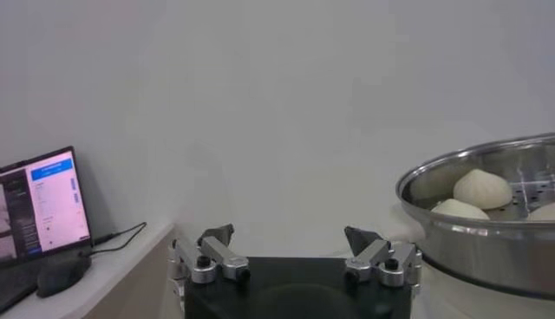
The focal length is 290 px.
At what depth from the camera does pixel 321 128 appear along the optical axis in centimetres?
66.0

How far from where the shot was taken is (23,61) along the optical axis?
67.1 cm

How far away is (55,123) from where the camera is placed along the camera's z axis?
0.69 metres

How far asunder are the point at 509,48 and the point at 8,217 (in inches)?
47.81

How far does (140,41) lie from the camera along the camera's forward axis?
64.9cm

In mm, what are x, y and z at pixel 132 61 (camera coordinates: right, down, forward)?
(-340, -231, 657)

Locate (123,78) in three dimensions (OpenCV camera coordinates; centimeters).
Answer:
(-36.4, -19.3, 66.4)

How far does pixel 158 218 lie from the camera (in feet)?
2.35

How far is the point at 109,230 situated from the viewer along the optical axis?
2.391ft

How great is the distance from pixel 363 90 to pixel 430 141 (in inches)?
7.63

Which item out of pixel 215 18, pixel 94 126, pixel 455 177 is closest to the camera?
pixel 455 177

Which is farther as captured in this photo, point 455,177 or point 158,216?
point 158,216

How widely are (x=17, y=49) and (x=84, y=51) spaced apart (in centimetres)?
16.3

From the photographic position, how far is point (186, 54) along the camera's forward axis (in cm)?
64.8

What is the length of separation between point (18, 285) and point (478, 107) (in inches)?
39.24

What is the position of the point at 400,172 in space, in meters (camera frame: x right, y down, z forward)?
(0.285, 0.029, 0.669)

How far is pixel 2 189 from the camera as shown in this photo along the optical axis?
2.292ft

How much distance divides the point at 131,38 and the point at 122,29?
28mm

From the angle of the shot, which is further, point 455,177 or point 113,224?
point 113,224

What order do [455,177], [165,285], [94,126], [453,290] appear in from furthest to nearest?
[165,285], [94,126], [455,177], [453,290]

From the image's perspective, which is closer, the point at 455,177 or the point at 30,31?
the point at 455,177

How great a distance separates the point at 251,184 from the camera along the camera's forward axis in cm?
69.0

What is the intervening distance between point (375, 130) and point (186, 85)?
17.56 inches
